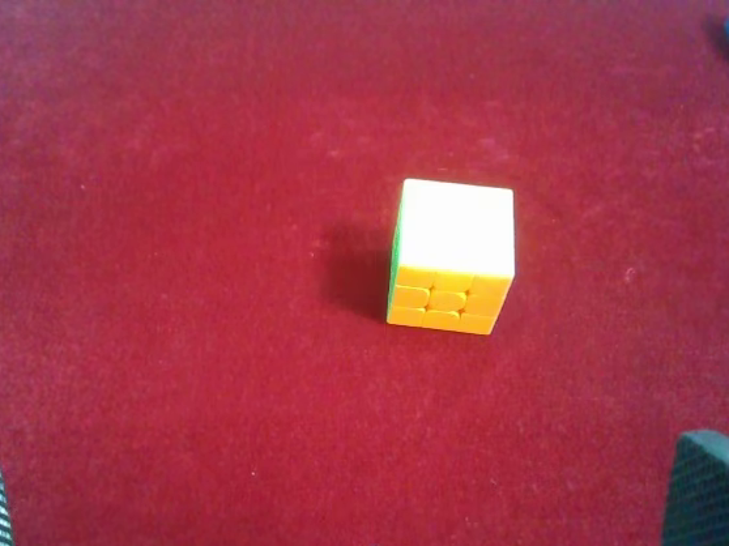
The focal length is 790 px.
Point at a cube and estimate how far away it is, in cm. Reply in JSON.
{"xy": [451, 274], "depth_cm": 38.4}
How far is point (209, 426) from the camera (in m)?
0.392
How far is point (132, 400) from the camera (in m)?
0.398
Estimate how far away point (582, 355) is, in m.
0.422
